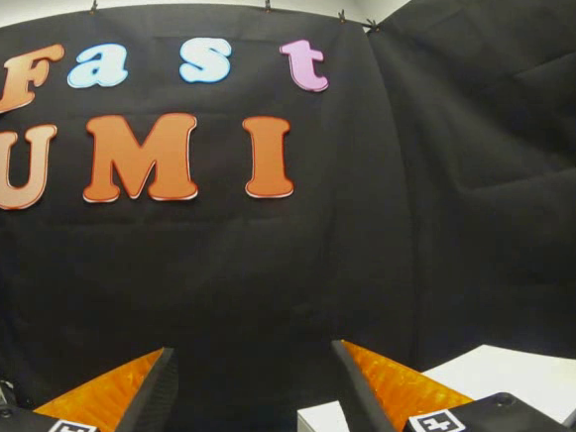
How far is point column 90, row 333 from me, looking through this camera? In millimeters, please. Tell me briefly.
Along the camera's viewing axis, point column 90, row 333 is 917 millimeters out.
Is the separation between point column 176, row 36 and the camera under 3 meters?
yes
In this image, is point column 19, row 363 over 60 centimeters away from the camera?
yes
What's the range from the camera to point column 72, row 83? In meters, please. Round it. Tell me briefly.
The z-distance from the camera to point column 72, row 83 is 0.94 meters.
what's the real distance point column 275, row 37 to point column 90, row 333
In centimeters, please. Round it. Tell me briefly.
Point column 90, row 333 lies at a distance from point column 275, row 37 of about 155 centimeters.
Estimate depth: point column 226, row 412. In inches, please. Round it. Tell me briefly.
The camera is separated from point column 226, row 412 by 40 inches.
